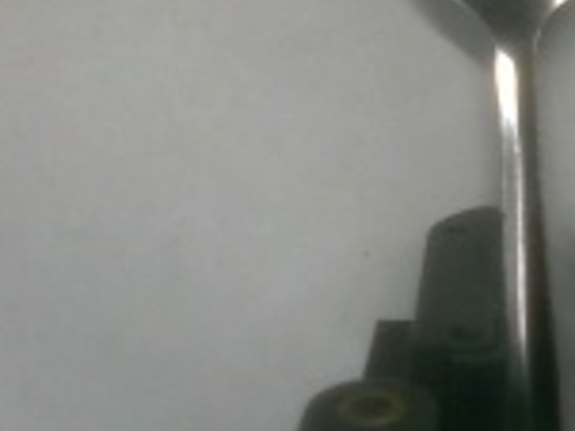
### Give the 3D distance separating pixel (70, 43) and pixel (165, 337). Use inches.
1.9 inches.

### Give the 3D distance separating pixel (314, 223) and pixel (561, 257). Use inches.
1.4 inches.

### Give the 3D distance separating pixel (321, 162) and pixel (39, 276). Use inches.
1.7 inches.

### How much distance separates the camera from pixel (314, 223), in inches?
4.7 inches.

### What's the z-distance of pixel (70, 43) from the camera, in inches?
5.3 inches.

